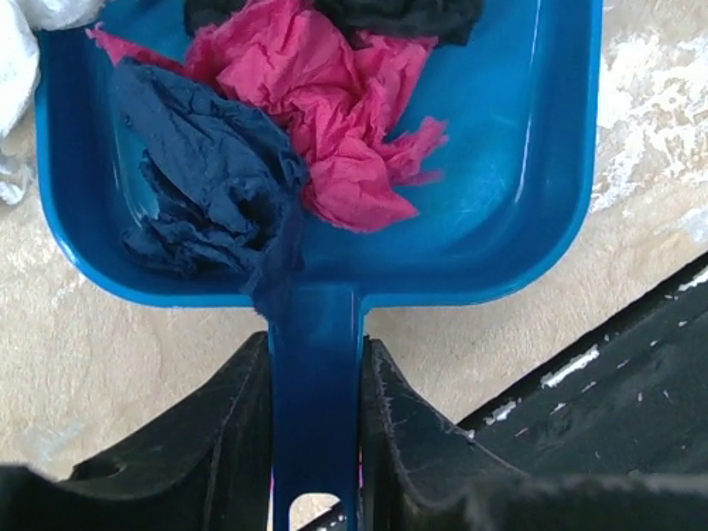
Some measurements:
**Work out how far the point at (288,98) is from the point at (188,446).
A: 72 mm B: 111 mm**
A

**Can you tell me which is farther away, the point at (628,510) or the point at (288,98)?
A: the point at (628,510) B: the point at (288,98)**
B

**I'd like the distance from the camera to the point at (500,260).
A: 141 mm B: 338 mm C: 219 mm**
A

**Which has more distance from the camera: the point at (188,446) or the point at (580,396)?
A: the point at (580,396) B: the point at (188,446)**
A

**What depth does the camera see the point at (211,358) at?
A: 117 mm B: 172 mm C: 79 mm**
B

